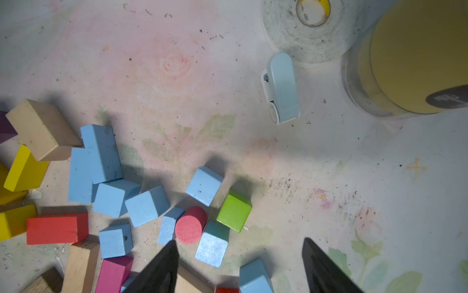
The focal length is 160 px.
So, is the bare-wood block at [83, 254] currently right of my fingers? Answer yes or no. -> No.
If someone slid the bare-wood block at [83, 254] over to the blue block at [205, 183], would it travel up or down in the frame? -> Up.
To get to the blue block at [205, 183] in this view, which way must the bare-wood block at [83, 254] slide, left or right? -> Right.
